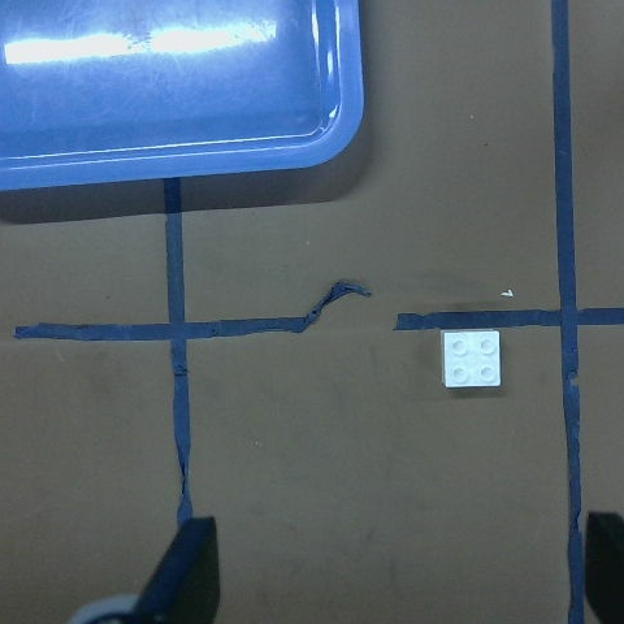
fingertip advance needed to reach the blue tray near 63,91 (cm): 22.7
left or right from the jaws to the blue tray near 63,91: left
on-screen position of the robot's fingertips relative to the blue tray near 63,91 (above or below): below
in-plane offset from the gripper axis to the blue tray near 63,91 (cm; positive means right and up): [-19.2, 17.4]
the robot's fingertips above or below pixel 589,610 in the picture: above
